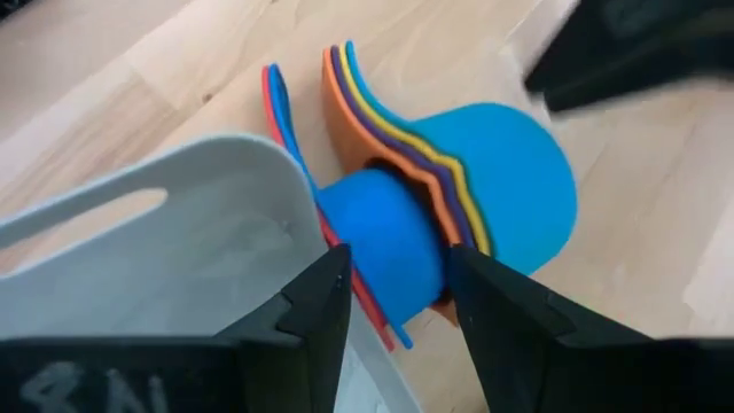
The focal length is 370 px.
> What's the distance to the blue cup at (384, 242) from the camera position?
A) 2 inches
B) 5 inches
B)
